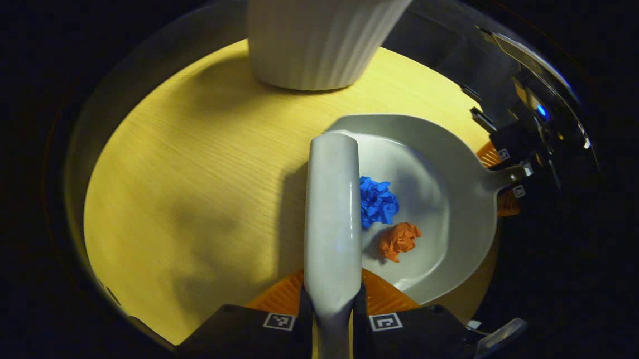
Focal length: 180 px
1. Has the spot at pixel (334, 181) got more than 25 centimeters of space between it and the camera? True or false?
false
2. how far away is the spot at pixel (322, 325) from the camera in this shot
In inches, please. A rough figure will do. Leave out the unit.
3
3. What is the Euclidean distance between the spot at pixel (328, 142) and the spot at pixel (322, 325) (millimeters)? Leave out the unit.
159
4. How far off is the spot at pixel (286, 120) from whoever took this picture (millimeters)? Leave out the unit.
222
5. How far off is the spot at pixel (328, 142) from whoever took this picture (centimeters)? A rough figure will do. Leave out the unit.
14
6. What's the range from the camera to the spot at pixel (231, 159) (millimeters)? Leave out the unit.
199
